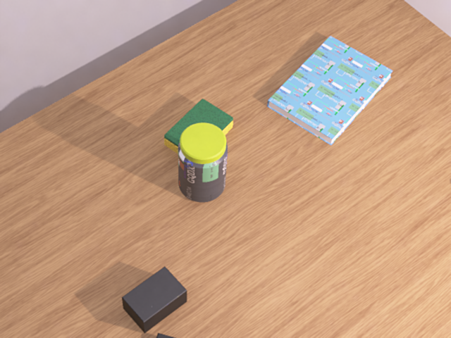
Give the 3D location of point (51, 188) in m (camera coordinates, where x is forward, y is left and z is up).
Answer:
(1.420, 0.281, -0.031)

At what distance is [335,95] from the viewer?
1531 millimetres

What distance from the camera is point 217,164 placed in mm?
1335

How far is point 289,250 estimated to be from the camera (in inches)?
53.97

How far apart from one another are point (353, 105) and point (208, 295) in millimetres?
434

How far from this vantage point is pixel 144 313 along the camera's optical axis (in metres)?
1.258

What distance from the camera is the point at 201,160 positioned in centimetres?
131.8

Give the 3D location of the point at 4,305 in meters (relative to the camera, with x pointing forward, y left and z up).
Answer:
(1.299, 0.326, -0.202)

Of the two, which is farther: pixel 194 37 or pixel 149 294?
pixel 194 37

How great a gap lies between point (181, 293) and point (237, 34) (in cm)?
56.0

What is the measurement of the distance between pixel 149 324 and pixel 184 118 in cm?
37.4

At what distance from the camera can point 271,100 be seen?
4.984ft

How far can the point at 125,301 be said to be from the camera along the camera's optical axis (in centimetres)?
126.9

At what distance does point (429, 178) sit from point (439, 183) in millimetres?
18

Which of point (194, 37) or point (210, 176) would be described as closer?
point (210, 176)

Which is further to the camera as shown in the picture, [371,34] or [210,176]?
[371,34]

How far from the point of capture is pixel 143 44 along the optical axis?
5.527 ft
